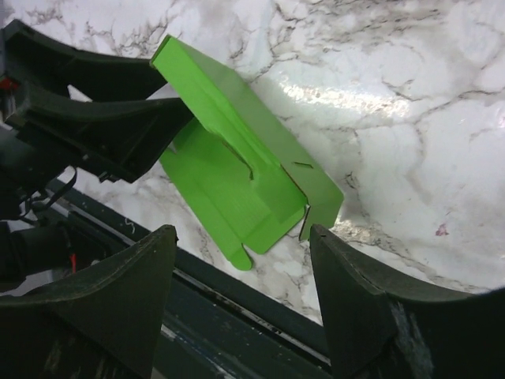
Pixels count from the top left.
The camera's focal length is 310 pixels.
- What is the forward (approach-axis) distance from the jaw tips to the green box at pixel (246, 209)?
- 3.5 in
